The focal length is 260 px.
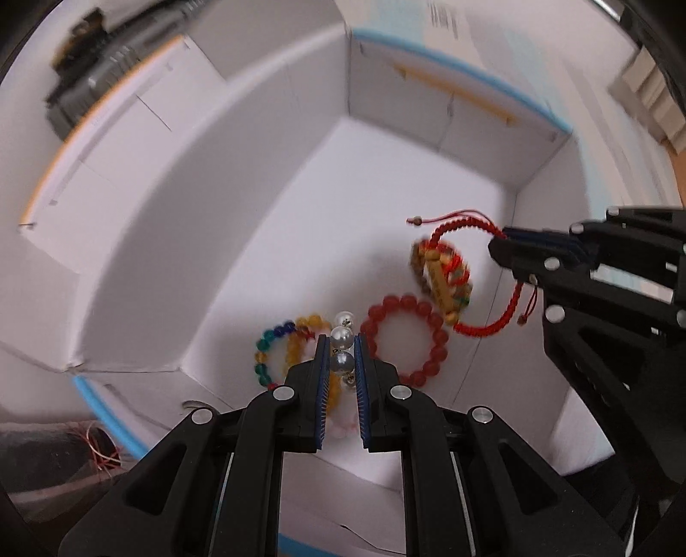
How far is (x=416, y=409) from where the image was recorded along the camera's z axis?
65 mm

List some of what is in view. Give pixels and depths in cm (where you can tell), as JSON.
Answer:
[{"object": "pearl strand", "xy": [342, 336]}, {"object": "red bead bracelet", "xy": [405, 338]}, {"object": "red cord bracelet", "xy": [493, 330]}, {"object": "white box", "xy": [141, 240], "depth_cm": 11.3}, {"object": "multicoloured bead bracelet", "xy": [274, 342]}]

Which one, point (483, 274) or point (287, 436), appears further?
point (483, 274)

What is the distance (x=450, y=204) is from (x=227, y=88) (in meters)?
0.354

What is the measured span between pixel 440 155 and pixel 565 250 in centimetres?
21.7

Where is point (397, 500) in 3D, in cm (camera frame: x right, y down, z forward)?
(4.7, 18.2, 15.8)

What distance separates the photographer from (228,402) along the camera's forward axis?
0.189 meters

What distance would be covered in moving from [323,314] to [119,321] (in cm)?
15.2

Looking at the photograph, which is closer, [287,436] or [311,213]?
[287,436]

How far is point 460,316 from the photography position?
0.691 ft

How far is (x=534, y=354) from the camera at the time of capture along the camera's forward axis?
0.125 meters

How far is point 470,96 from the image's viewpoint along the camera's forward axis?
17.3 cm

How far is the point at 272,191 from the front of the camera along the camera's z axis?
0.723 ft

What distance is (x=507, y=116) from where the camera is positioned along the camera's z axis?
169 mm

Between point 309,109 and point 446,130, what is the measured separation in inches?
5.52

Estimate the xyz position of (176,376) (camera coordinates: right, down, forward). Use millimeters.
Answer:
(-136, 79, 177)

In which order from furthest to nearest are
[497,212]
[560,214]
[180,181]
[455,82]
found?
1. [497,212]
2. [455,82]
3. [560,214]
4. [180,181]

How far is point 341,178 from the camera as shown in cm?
24.5
